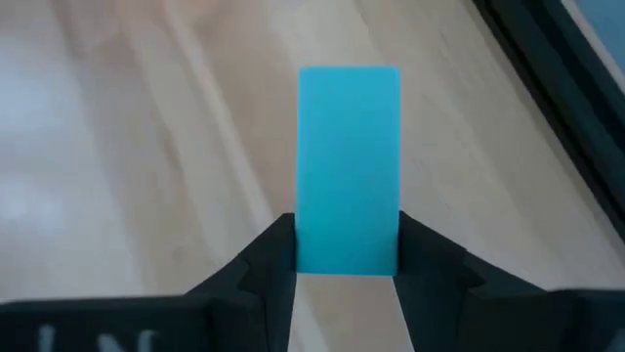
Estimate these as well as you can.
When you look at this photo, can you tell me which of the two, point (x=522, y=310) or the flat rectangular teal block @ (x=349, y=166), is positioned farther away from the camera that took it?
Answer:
The flat rectangular teal block @ (x=349, y=166)
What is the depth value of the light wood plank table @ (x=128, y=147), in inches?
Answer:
8.1 inches
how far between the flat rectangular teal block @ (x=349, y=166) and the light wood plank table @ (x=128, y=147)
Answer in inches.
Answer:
6.8 inches
